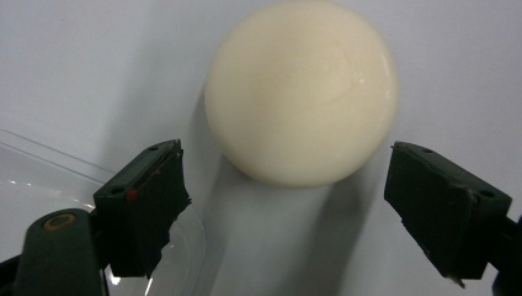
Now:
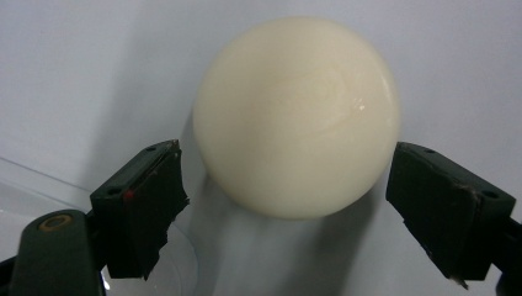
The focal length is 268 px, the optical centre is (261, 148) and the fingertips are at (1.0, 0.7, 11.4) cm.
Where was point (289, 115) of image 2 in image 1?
[295, 88]
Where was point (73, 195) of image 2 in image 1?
[91, 172]
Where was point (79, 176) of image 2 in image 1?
[97, 155]
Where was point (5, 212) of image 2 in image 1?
[31, 186]
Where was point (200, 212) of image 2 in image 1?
[208, 190]
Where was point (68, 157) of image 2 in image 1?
[85, 137]
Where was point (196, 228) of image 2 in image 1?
[204, 206]
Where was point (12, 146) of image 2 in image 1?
[34, 126]
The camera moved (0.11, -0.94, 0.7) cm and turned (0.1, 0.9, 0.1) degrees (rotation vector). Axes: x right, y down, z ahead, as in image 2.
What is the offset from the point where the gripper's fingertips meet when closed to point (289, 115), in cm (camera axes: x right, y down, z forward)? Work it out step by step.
In image 1: (295, 88)
Lens distortion: small
Corrected for the turn = (295, 88) rotated by (-0.1, -0.9, -0.1) degrees = (291, 89)
Parallax in y = 89 − 115 = -26 px
Pixels from centre = 89 − 148 = -59 px
Depth = (focal length × move down − pixels from centre × move ahead) / parallax = (268 × (-0.94) − (-59) × 0.7) / (-26) = (-251.92 − (-41.3)) / (-26) = -210.62 / (-26) = 8.1 cm
Right of the camera = (x − centre x) × depth / focal length = (289 − 261) × 8.1 / 268 = 0.8 cm
Down from the camera = (y − centre y) × depth / focal length = (115 − 148) × 8.1 / 268 = -1.0 cm
From the fingertips = (right, down, depth) − fingertips = (0.8, -1.0, 8.1) − (1.0, 0.7, 11.4) = (-0.2, -1.7, -3.3) cm
Between the fingers? no
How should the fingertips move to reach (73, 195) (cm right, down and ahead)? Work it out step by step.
In image 1: (91, 172)
Lens distortion: small
Corrected for the turn = (91, 172) rotated by (-0.1, -0.9, -0.1) degrees = (85, 173)
Parallax in y = 173 − 195 = -22 px
Pixels from centre = 173 − 148 = 25 px
Depth = (focal length × move down − pixels from centre × move ahead) / parallax = (268 × (-0.94) − 25 × 0.7) / (-22) = (-251.92 − 17.5) / (-22) = -269.42 / (-22) = 12.2 cm
Right of the camera = (x − centre x) × depth / focal length = (73 − 261) × 12.2 / 268 = -8.6 cm
Down from the camera = (y − centre y) × depth / focal length = (195 − 148) × 12.2 / 268 = 2.1 cm
From the fingertips = (right, down, depth) − fingertips = (-8.6, 2.1, 12.2) − (1.0, 0.7, 11.4) = (-9.6, 1.4, 0.8) cm
Between the fingers? no
